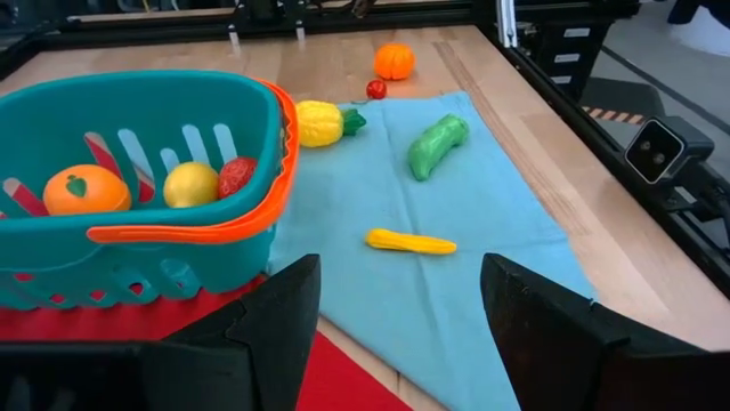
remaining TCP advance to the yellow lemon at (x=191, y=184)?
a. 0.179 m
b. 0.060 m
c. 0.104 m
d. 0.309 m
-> a. 0.179 m
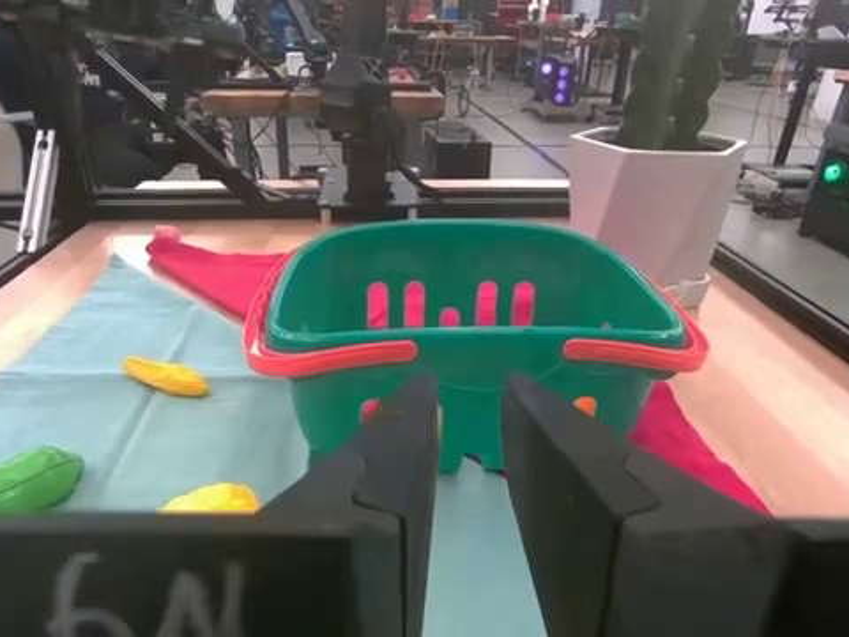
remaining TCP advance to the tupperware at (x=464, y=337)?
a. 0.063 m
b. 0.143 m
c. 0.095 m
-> b. 0.143 m
